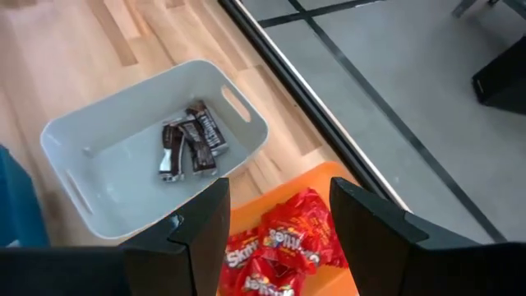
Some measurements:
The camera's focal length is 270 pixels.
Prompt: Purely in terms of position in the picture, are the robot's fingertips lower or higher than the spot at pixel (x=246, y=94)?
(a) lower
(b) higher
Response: a

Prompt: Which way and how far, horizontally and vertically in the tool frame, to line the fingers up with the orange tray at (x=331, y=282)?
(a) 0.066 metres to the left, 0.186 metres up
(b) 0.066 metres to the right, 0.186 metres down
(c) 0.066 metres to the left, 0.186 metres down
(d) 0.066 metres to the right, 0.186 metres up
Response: b

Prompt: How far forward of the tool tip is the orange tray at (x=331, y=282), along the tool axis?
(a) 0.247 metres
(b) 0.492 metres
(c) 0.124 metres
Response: c

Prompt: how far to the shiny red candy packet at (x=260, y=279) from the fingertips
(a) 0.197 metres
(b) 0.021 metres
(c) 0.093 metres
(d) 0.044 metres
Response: a

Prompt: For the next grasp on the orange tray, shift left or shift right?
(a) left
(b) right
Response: b

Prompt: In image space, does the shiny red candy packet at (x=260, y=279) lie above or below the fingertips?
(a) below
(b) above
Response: a

